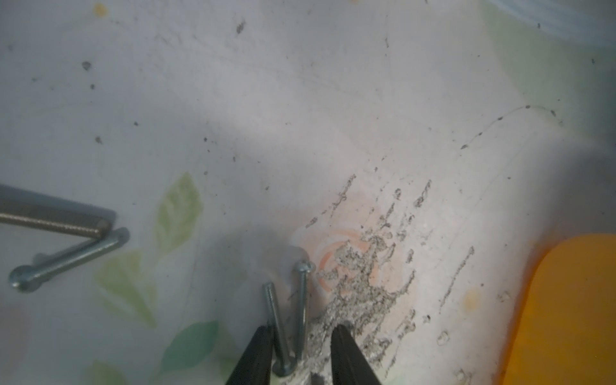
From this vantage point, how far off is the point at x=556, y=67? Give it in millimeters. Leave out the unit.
132
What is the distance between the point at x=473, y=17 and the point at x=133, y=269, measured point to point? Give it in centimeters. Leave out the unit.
20.4
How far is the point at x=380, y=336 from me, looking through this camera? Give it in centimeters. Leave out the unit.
11.2
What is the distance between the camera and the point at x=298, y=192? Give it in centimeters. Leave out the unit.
10.1
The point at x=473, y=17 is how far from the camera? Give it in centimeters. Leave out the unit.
11.8
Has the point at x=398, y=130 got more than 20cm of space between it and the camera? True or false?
False.
